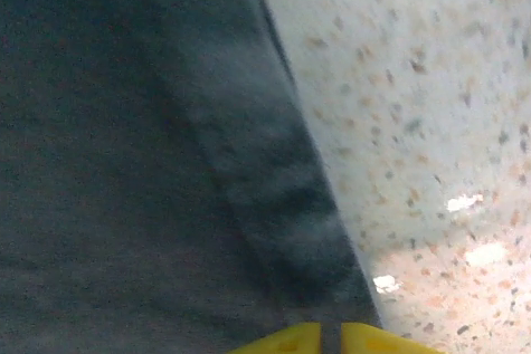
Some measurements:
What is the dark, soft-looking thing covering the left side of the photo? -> It is a piece of dark fabric with a hem along its edge.
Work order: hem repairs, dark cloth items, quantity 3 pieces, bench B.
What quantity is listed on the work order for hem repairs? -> 3 pieces
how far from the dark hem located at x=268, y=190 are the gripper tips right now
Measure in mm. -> The gap from the gripper tips to the dark hem located at x=268, y=190 is around 36 mm.
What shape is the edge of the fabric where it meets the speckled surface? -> A nearly straight diagonal line
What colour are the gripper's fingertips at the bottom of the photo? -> The gripper's fingertips are yellow.
